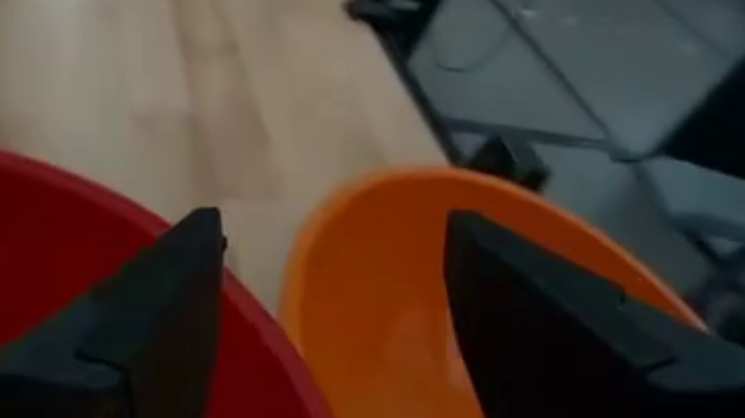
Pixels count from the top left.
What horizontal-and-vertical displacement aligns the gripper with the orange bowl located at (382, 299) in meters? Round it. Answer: 0.04 right; 0.15 down
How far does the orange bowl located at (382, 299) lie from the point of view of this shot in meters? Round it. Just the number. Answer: 0.35
